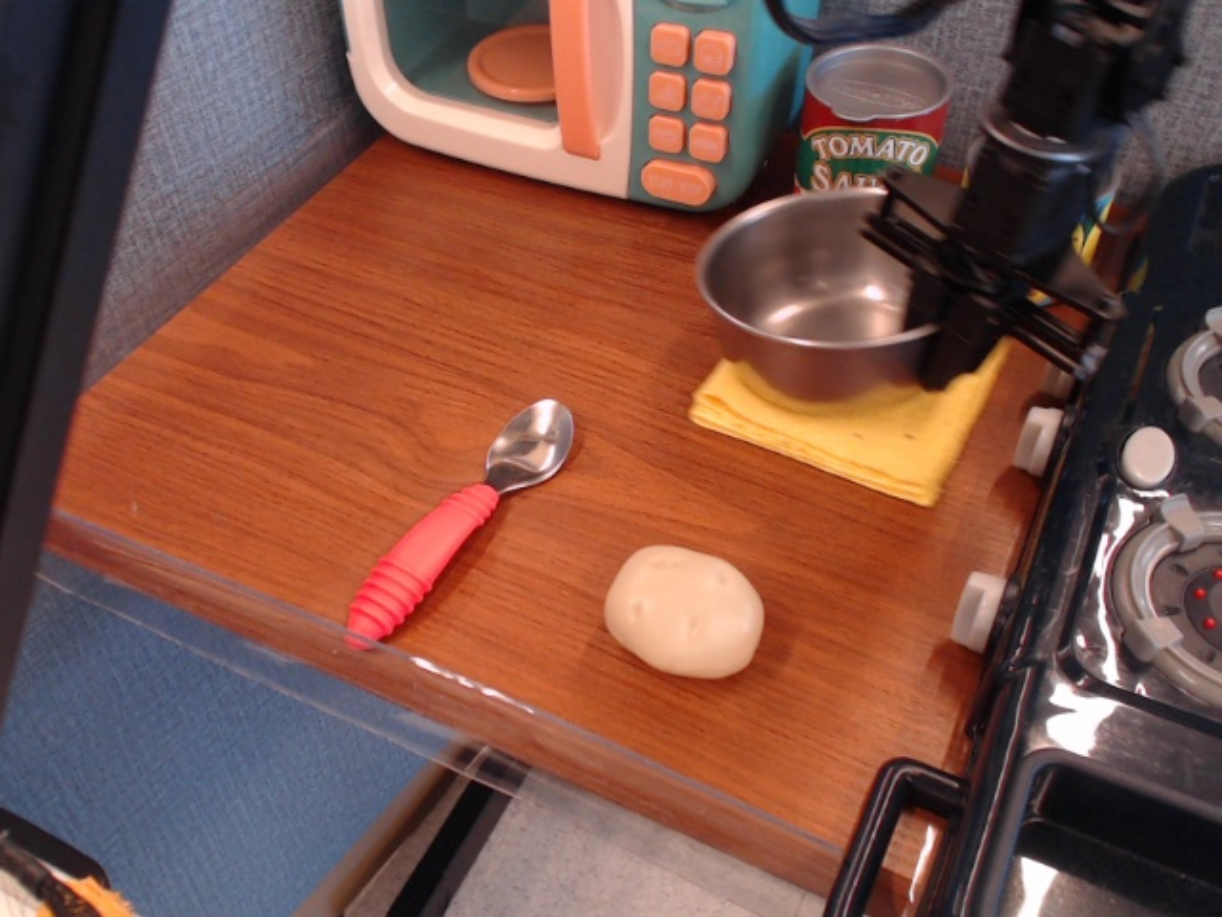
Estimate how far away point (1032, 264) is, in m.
0.40
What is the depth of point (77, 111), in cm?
12.6
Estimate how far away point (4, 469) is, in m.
0.14
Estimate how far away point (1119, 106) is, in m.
0.36
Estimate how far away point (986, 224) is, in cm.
40.2
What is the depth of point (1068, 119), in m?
0.36
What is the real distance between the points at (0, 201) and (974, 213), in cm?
34.3
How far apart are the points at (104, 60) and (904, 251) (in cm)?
35.9
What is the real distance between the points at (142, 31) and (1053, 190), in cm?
32.5
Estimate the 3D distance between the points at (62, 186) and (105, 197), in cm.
0.5
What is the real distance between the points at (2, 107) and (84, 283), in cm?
2.3
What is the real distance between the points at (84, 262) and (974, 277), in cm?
35.1
